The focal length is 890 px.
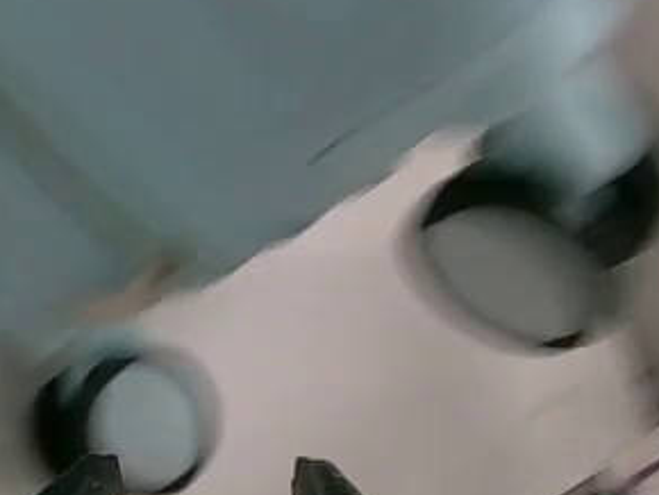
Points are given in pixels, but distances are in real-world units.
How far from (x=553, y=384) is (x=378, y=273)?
210mm

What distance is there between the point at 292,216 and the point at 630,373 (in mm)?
665

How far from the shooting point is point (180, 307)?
17.05 inches

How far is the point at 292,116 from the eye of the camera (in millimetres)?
214

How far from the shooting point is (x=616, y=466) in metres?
0.730

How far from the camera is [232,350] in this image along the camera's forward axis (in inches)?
17.67

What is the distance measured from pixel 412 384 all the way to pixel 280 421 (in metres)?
0.127

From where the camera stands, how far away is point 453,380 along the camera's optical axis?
59.6cm

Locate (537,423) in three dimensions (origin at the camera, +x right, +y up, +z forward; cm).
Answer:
(15.2, -13.0, 66.0)

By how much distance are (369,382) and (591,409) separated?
288 millimetres

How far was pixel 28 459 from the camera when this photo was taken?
1.109 feet

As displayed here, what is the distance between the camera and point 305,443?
0.464 meters

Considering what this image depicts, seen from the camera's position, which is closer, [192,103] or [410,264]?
[192,103]

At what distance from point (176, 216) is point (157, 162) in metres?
0.017

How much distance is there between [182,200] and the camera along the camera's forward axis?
0.239 metres

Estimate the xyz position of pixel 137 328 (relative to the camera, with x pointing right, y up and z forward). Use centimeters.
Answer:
(-9.0, -3.7, 40.7)

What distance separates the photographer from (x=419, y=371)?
570 mm

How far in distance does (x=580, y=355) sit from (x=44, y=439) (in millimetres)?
524

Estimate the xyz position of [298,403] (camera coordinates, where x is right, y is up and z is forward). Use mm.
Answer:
(-17, -83, 472)
